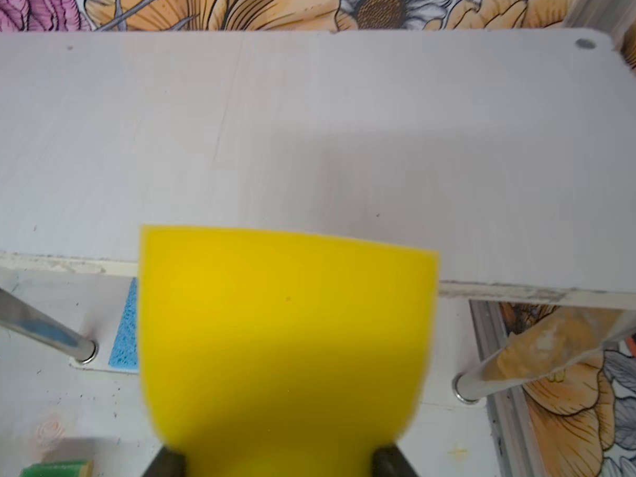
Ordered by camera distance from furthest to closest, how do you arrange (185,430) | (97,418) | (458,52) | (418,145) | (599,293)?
(97,418) → (458,52) → (418,145) → (599,293) → (185,430)

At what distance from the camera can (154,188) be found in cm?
19.3

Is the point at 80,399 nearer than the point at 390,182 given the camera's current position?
No

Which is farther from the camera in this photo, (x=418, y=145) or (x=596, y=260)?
(x=418, y=145)

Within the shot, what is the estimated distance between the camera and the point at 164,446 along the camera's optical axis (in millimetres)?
77

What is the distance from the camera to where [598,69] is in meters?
0.254

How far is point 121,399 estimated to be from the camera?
0.452 meters

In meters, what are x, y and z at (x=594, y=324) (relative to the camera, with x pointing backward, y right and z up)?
(-0.239, 0.168, -0.049)

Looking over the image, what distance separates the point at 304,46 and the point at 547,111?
6.51 inches

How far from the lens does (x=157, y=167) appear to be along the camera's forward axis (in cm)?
20.1

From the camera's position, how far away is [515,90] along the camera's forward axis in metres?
0.242

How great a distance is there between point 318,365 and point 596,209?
186mm

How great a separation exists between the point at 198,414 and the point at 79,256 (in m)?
0.136

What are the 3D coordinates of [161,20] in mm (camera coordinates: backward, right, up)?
(-377, -178, 229)

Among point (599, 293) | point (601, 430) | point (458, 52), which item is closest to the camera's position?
point (599, 293)

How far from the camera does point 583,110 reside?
9.20 inches

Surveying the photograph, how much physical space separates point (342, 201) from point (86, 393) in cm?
47.4

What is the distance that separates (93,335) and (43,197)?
12.16 inches

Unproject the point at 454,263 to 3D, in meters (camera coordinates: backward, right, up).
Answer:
(-0.176, 0.063, -0.011)

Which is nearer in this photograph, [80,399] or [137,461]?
[137,461]

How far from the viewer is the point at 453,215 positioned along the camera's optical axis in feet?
0.623

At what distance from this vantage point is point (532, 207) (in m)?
0.194

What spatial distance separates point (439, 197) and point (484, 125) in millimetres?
64
